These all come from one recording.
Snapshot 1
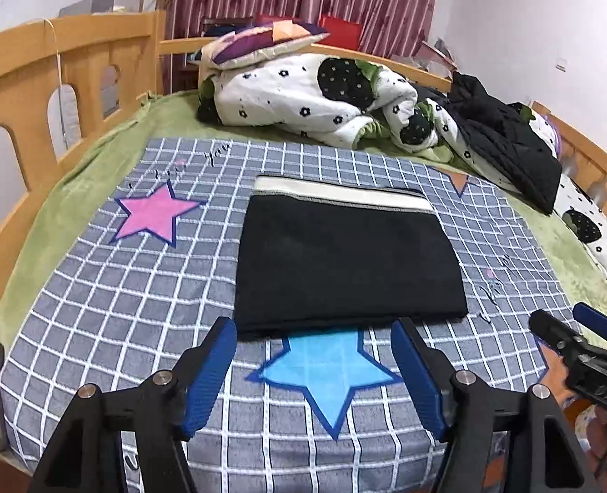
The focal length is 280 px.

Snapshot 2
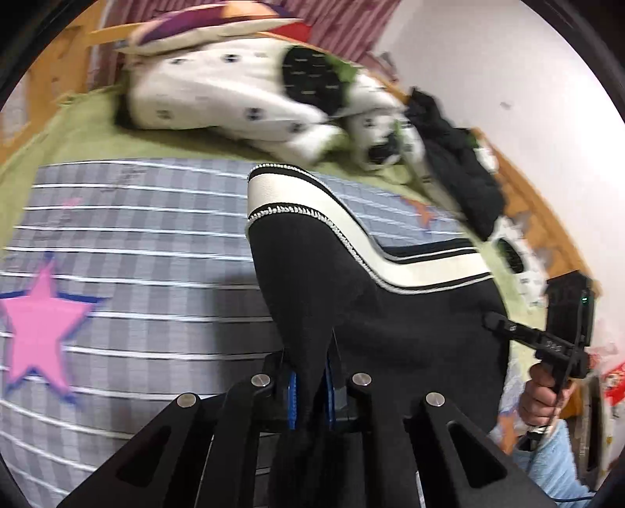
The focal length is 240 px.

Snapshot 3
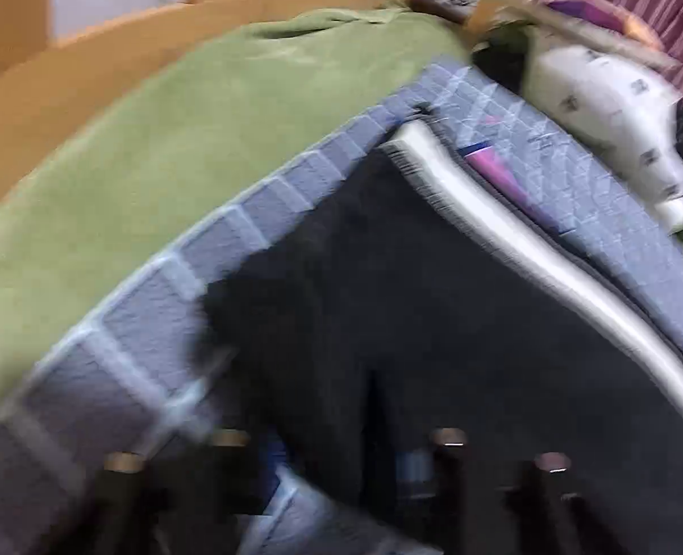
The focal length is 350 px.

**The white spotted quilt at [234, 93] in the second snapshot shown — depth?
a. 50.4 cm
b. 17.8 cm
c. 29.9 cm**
c. 29.9 cm

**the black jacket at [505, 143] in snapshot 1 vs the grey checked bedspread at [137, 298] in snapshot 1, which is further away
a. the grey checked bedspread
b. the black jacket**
b. the black jacket

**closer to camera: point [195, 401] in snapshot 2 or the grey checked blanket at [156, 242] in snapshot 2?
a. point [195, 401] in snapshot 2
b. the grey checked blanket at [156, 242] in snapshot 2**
a. point [195, 401] in snapshot 2

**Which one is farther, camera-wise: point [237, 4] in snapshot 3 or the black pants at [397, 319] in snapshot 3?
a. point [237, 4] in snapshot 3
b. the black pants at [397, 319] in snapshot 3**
a. point [237, 4] in snapshot 3

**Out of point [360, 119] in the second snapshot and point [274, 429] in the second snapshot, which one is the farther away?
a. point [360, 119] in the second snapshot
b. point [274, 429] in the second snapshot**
a. point [360, 119] in the second snapshot

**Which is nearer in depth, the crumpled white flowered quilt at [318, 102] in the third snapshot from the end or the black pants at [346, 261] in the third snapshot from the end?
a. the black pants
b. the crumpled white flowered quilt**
a. the black pants

